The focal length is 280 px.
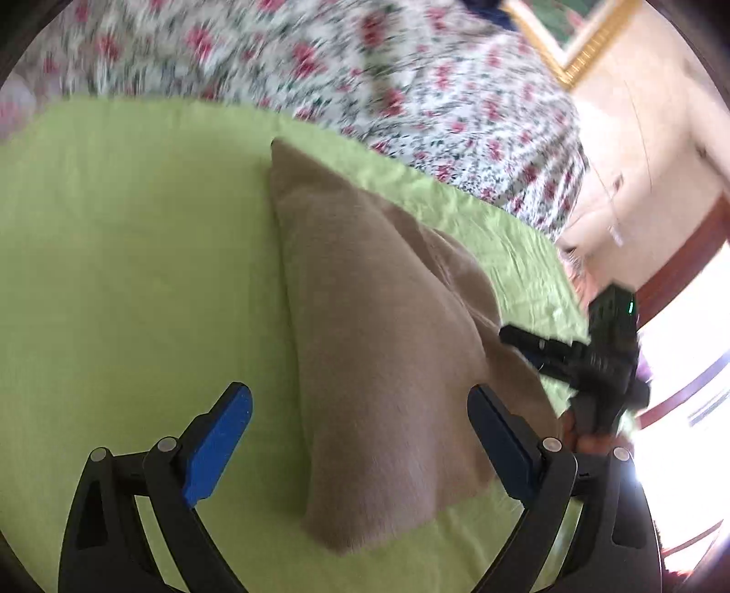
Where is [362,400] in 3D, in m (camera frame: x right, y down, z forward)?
(0.001, 0.045, 0.131)

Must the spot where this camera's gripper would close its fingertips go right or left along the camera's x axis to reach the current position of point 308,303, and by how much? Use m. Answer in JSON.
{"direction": "left", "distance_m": 0.030}

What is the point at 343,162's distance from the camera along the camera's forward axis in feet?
1.13

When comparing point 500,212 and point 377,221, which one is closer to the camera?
point 377,221

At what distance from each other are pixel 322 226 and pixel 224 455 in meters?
0.16

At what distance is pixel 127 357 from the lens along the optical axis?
116mm

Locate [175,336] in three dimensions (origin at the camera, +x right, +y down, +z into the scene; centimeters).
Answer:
(-10.8, 1.8, 13.9)

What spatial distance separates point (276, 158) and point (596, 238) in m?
1.80

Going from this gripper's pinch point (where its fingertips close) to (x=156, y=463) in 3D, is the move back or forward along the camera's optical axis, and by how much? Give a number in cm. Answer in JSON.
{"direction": "back", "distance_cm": 7.7}

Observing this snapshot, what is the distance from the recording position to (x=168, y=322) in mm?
141

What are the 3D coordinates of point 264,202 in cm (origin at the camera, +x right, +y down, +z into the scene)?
(-8.7, -9.6, 23.6)

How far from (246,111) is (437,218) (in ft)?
1.03

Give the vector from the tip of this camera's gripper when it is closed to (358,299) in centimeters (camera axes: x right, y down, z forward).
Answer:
(0.0, -3.9, 2.8)

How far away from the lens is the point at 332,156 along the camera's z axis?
335 millimetres

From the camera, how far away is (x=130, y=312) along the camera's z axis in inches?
5.07

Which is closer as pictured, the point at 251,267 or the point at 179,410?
the point at 179,410

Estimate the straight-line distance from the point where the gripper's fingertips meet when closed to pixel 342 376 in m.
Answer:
0.01

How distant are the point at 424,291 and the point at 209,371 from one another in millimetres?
144

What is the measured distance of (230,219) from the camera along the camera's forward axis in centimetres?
20.8

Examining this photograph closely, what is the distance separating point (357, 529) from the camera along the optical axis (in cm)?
10.1

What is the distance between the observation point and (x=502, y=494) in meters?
0.20

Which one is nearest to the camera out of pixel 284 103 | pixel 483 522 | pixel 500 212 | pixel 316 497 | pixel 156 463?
pixel 156 463

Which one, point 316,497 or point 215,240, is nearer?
point 316,497

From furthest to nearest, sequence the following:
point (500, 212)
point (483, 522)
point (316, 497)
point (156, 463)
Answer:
point (500, 212), point (483, 522), point (316, 497), point (156, 463)

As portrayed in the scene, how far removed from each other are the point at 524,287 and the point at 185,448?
0.52m

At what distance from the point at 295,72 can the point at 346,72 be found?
0.07 metres

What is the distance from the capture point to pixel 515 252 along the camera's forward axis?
1.622ft
